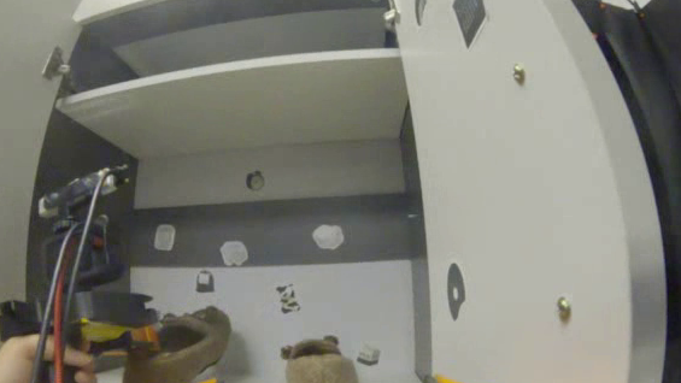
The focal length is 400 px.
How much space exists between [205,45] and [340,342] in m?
0.621

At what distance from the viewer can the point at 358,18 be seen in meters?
0.568

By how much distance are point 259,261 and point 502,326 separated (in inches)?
20.22

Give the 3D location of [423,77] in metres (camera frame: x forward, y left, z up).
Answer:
(0.310, -0.071, 0.111)

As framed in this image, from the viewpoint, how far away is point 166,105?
510 millimetres

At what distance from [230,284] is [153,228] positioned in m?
0.198

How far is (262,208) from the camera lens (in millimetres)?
656

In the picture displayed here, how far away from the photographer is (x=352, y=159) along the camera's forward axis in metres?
0.670

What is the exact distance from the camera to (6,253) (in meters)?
0.321

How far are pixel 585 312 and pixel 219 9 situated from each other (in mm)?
617

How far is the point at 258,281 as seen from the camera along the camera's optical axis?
61.6cm

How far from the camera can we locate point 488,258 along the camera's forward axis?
18.8cm

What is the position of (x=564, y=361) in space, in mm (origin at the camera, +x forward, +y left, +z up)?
(106, -80, -65)

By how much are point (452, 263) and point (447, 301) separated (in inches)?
1.44

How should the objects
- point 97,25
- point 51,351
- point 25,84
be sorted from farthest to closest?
point 97,25 → point 25,84 → point 51,351

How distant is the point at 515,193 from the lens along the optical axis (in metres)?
0.156

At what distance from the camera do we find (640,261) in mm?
80

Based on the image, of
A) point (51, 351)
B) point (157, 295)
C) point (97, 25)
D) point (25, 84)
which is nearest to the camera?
point (51, 351)

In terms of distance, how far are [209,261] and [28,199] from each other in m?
0.338

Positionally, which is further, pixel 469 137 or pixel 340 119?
pixel 340 119

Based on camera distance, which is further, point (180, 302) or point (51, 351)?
point (180, 302)

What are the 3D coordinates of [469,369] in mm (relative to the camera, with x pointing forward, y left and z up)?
(207, -82, -123)

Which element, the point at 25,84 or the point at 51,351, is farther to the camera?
the point at 25,84
